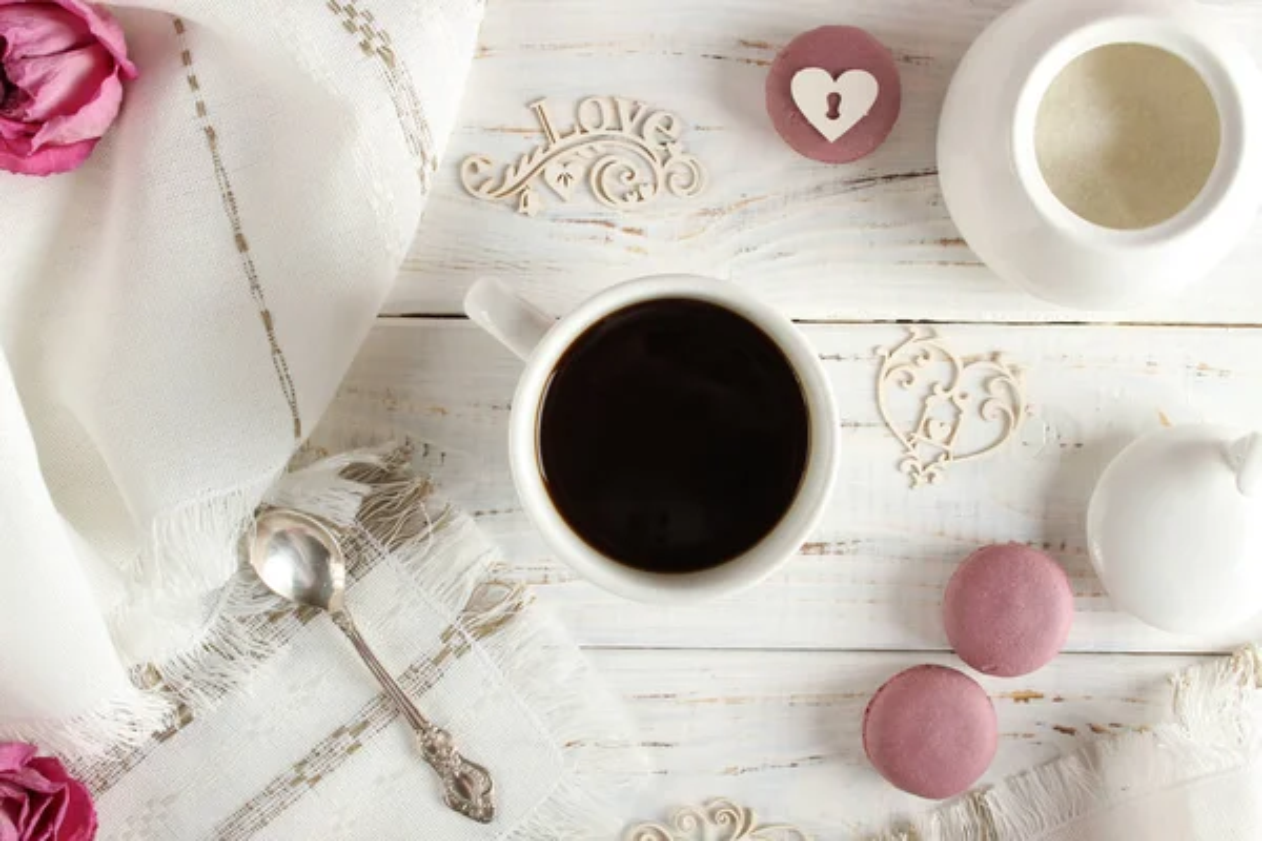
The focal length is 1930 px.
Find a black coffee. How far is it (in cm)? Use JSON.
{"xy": [674, 436], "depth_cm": 54.7}
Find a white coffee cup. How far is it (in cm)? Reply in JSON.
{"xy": [533, 390], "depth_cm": 52.2}
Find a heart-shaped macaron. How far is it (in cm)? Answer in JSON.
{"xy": [833, 93], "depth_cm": 56.8}
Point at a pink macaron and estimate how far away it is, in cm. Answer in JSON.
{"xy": [930, 732], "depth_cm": 57.9}
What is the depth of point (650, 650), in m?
0.60
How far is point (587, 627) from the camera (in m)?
0.60
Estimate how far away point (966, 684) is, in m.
0.59
